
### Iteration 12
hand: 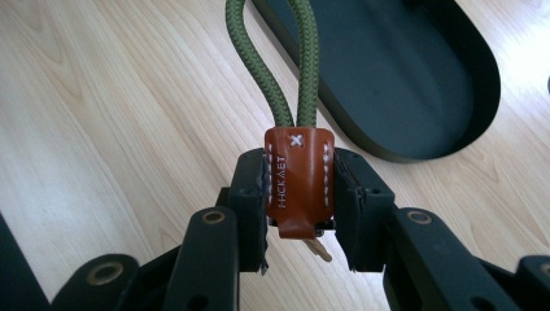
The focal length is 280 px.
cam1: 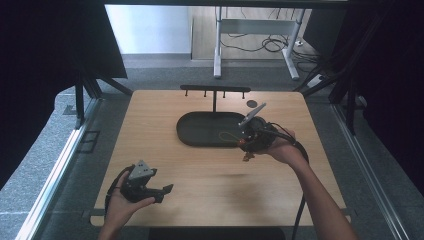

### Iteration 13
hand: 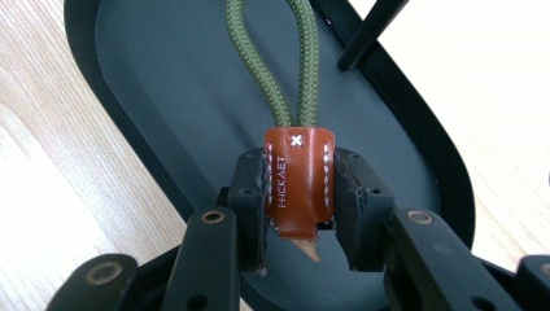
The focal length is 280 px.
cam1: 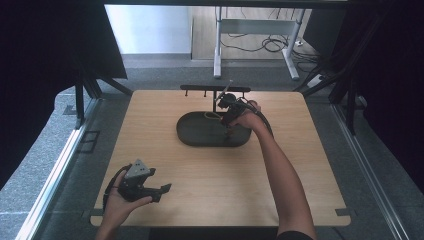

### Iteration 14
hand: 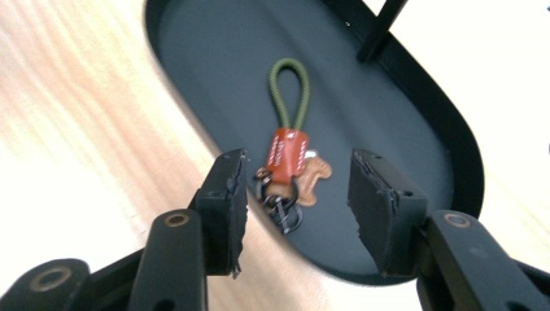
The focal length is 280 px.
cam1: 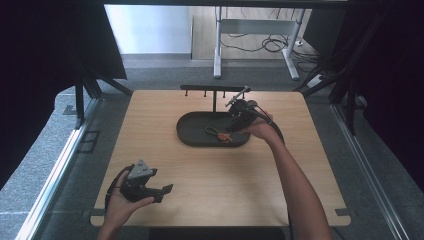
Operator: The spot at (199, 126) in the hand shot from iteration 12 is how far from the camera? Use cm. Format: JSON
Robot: {"estimate_cm": 25.5}
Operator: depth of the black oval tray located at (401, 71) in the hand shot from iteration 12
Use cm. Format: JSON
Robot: {"estimate_cm": 27.8}
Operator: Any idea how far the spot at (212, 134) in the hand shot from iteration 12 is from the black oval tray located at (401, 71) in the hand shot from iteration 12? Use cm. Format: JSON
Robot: {"estimate_cm": 19.5}
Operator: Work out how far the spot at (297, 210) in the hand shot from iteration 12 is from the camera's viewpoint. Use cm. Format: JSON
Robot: {"estimate_cm": 9.4}
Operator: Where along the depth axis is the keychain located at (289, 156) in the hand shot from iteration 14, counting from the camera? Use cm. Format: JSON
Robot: {"estimate_cm": 20.9}
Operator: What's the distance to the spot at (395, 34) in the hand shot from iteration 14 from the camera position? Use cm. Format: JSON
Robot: {"estimate_cm": 24.6}
